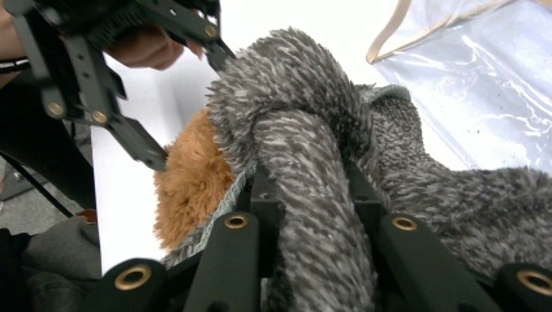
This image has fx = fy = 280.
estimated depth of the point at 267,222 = 3 in
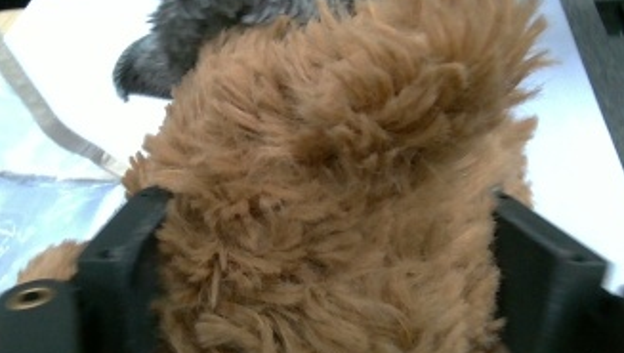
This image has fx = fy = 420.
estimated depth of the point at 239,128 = 3 in
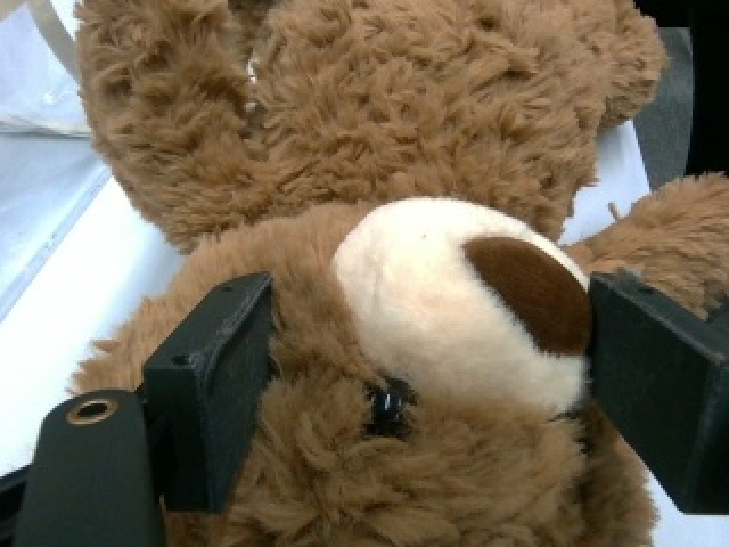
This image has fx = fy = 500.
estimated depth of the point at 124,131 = 6 in
